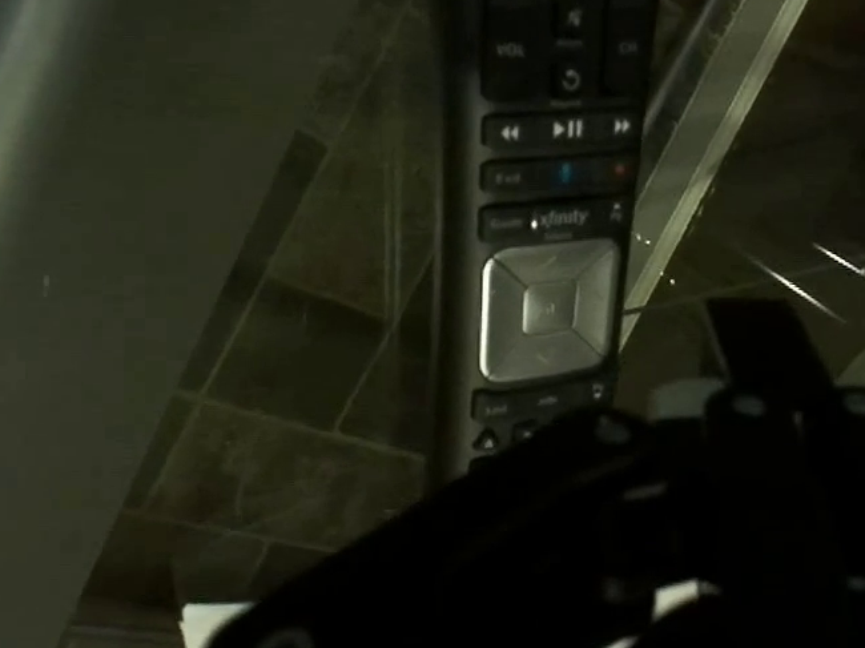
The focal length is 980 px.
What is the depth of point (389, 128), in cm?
22.5
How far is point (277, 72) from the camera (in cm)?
21.0
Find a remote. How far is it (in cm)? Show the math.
Location: (547, 162)
Endpoints: (441, 172), (636, 172)
Size in pixels = 636 - 441 = 195 px
Physical size ~ 4.3 cm
Depth = focal length * physical size / size in pixels = 980 * 4.3 / 195 = 21.6 cm
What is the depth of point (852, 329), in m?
0.336
